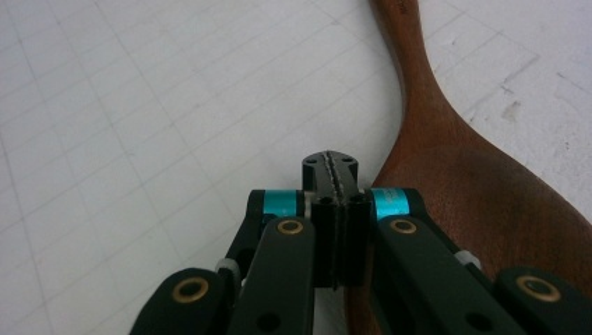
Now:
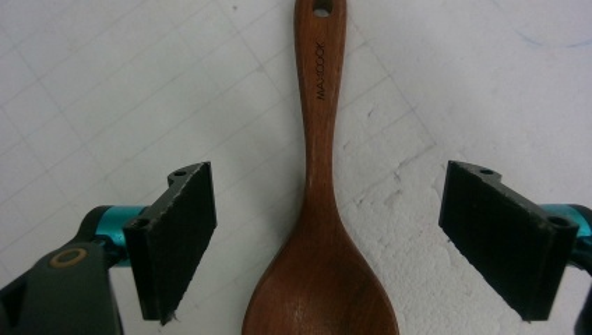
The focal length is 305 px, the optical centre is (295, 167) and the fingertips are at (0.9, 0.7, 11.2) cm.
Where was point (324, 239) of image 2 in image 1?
[445, 131]
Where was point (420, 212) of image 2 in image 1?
[555, 122]
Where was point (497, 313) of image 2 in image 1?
out of view
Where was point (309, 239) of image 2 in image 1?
[424, 134]
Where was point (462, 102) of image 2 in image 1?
[552, 20]
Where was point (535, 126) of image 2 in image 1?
out of view
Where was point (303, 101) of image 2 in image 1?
[386, 22]
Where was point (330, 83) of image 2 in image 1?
[411, 2]
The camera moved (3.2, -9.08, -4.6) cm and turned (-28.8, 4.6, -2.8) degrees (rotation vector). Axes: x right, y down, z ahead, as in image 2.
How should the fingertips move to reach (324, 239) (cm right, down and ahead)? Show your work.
Match in image 1: (445, 131)
Lens distortion: small
Without the rotation = (445, 131) rotated by (28.8, -4.6, 2.8) degrees = (448, -36)
Shift in y = -36 − 239 = -275 px
Pixels from centre = -36 − 167 = -203 px
Depth = (focal length × move down − pixels from centre × move ahead) ÷ shift = (305 × (-9.08) − (-203) × (-4.6)) ÷ (-275) = (-2769.4 − 933.8) ÷ (-275) = -3703.2 ÷ (-275) = 13.5 cm
Right of the camera = (x − centre x) × depth ÷ focal length = (324 − 295) × 13.5 ÷ 305 = 1.3 cm
Down from the camera = (y − centre y) × depth ÷ focal length = (239 − 167) × 13.5 ÷ 305 = 3.2 cm
Offset = (right, down, depth) − fingertips = (1.3, 3.2, 13.5) − (0.9, 0.7, 11.2) = (0.4, 2.5, 2.3) cm
Would closing now pinch that exact spot? no
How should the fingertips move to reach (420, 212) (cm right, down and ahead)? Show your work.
Match in image 1: (555, 122)
Lens distortion: small
Without the rotation = (555, 122) rotated by (28.8, -4.6, 2.8) degrees = (571, -38)
Shift in y = -38 − 212 = -250 px
Pixels from centre = -38 − 167 = -205 px
Depth = (focal length × move down − pixels from centre × move ahead) ÷ shift = (305 × (-9.08) − (-205) × (-4.6)) ÷ (-250) = (-2769.4 − 943) ÷ (-250) = -3712.4 ÷ (-250) = 14.8 cm
Right of the camera = (x − centre x) × depth ÷ focal length = (420 − 295) × 14.8 ÷ 305 = 6.1 cm
Down from the camera = (y − centre y) × depth ÷ focal length = (212 − 167) × 14.8 ÷ 305 = 2.2 cm
Offset = (right, down, depth) − fingertips = (6.1, 2.2, 14.8) − (0.9, 0.7, 11.2) = (5.2, 1.5, 3.6) cm
Would closing now pinch that exact spot? no
